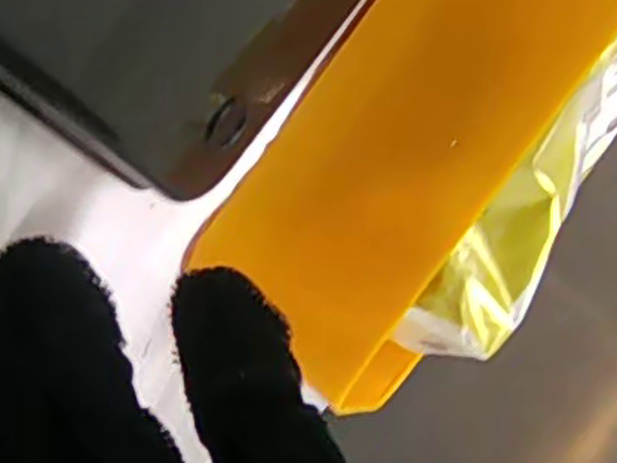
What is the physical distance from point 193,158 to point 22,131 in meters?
0.034

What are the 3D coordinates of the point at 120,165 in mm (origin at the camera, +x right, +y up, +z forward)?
(-35, 12, 147)

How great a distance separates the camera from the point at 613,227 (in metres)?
0.568

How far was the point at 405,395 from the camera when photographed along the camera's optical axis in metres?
0.579

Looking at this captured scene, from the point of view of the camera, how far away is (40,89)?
0.367 ft

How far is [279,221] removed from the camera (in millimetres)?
221

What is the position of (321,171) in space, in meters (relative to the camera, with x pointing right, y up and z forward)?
(0.002, 0.016, 0.222)

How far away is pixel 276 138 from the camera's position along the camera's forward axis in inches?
8.92

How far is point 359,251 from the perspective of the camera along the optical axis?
0.214 meters

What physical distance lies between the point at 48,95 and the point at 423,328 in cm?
14.0

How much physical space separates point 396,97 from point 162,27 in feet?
0.340

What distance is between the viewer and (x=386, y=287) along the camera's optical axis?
210 mm

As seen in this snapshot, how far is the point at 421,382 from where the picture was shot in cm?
57.8

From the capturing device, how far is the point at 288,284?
0.217 metres

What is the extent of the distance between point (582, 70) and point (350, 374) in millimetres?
95

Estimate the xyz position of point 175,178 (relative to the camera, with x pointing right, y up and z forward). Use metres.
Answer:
(-0.027, 0.010, 0.160)
